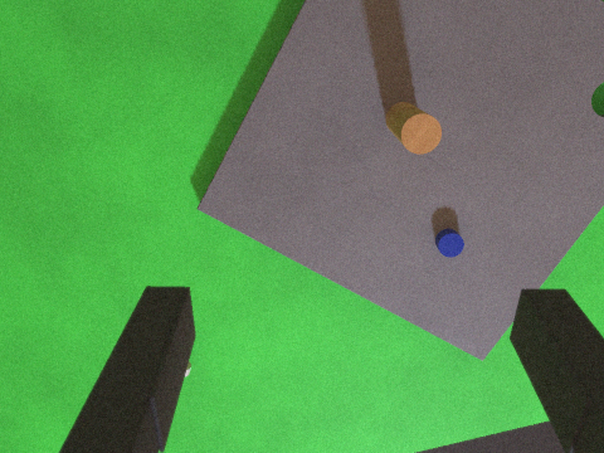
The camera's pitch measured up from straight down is 18°.
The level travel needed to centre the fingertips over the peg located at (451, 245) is 6 centimetres.
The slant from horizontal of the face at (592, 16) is 0°.
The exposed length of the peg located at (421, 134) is 4 centimetres.
